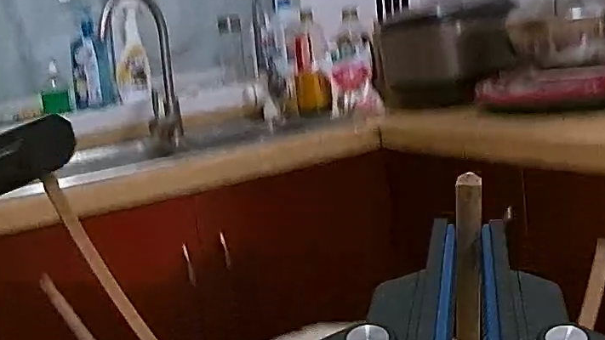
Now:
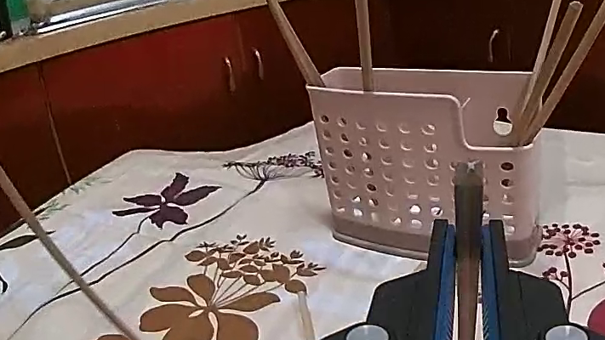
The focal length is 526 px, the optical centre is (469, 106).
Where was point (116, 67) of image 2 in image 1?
[56, 254]
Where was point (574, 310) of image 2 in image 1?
out of view
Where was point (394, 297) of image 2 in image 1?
on the gripper
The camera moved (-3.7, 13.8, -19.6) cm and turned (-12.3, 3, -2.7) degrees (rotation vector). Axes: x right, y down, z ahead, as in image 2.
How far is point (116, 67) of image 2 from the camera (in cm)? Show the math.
In image 1: (56, 254)
Lens distortion: too large to triangulate
Depth by eye ≈ 79.0 cm
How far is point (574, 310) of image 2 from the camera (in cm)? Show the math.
In image 1: out of view, so can't triangulate
Depth by eye ≈ 35.5 cm
